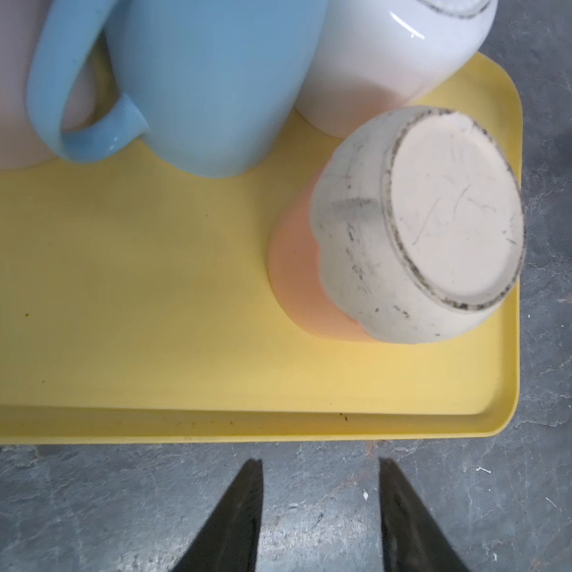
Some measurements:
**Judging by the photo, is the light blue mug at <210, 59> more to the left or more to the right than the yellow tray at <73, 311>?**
right

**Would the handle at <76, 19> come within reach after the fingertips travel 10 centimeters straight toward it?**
no

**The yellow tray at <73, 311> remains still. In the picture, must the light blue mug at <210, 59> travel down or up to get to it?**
down

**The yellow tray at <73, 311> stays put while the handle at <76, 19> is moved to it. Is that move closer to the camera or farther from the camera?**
farther

